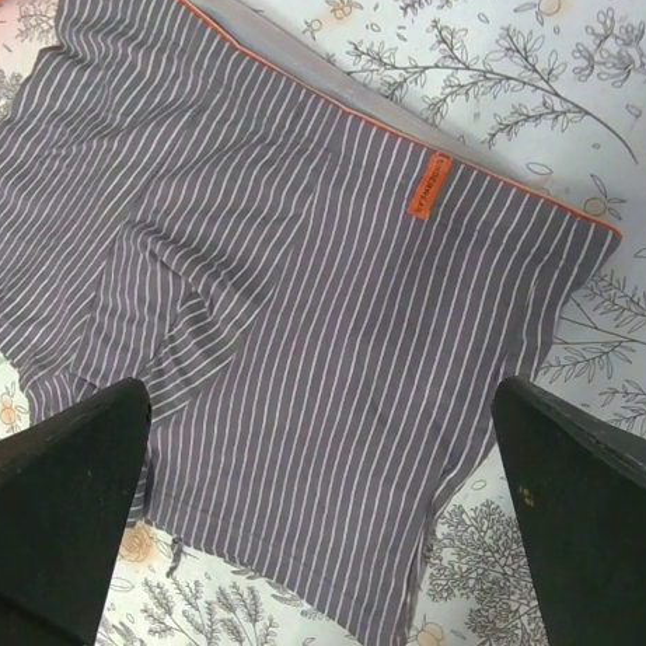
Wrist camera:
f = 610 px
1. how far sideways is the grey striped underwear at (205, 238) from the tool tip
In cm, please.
Close to 6.3cm to the left.
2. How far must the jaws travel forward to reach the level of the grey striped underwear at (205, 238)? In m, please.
That'd be 0.160m.
